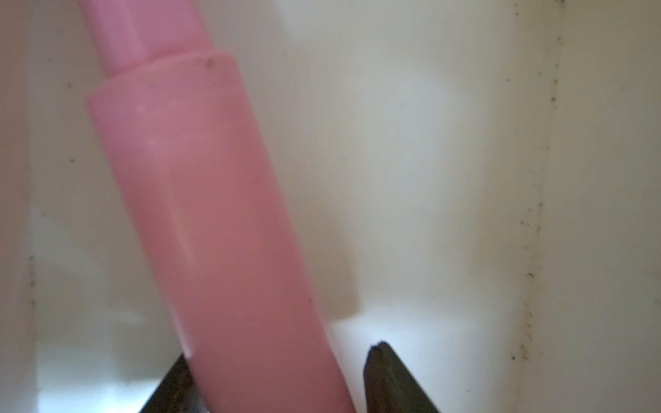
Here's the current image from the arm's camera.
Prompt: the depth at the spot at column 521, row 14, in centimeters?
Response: 11.8

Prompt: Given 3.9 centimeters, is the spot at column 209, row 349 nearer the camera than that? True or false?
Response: false

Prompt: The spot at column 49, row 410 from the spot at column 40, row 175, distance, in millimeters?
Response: 71

